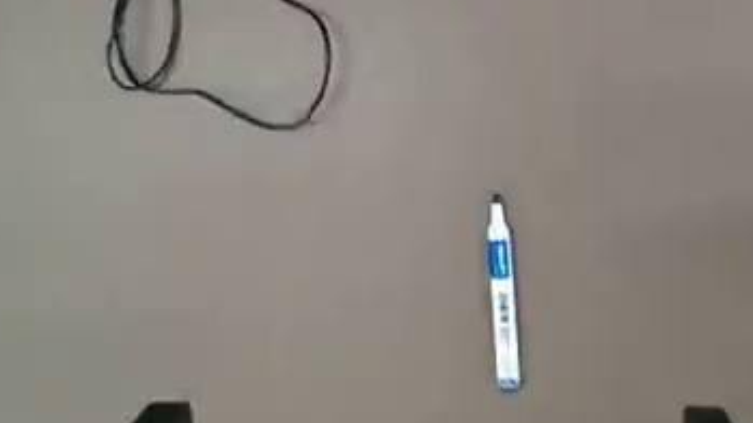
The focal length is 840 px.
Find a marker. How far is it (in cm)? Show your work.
Pixel: (503, 296)
Edges: (496, 195), (509, 391)
Size in pixels = sqrt((509 - 496)**2 + (391 - 195)**2) = 196 px
Real size ~ 13.7 cm
Depth = focal length * real size / size in pixels = 840 * 13.7 / 196 = 58.7 cm
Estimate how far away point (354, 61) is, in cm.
59.1
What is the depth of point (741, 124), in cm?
57.1
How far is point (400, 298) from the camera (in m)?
0.59
